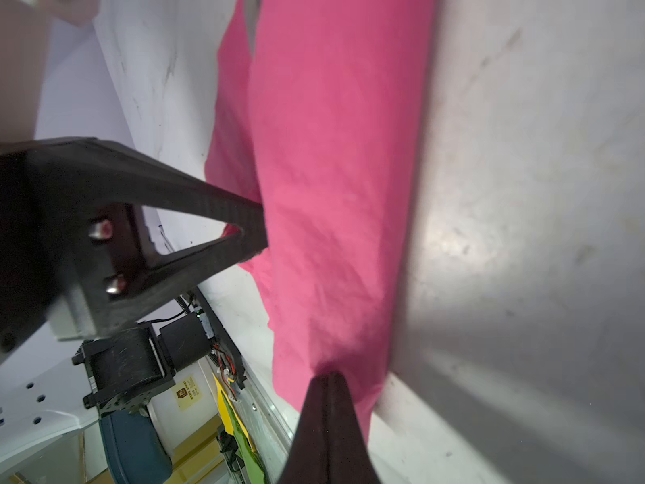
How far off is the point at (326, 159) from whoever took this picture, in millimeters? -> 64 millimeters
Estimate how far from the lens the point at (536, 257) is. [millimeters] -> 50 millimeters
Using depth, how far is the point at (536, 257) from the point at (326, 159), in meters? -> 0.046 meters
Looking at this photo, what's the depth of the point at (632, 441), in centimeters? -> 4.9 centimeters
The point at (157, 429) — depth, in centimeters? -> 60.9 centimeters
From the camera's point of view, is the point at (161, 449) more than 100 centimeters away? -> No
